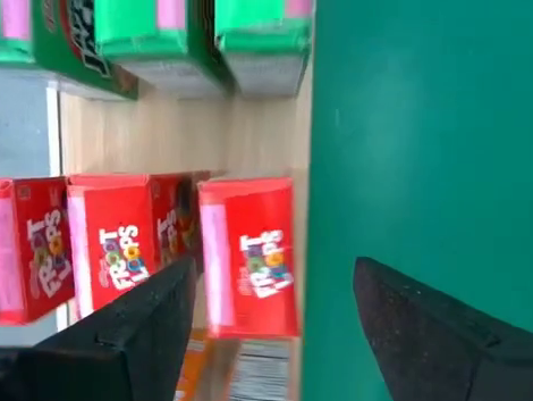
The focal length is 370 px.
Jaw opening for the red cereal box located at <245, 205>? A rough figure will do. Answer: ~4 cm
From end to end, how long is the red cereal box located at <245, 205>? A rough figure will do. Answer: ~7 cm
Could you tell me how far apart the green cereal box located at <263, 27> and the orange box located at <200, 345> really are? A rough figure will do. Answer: ~22 cm
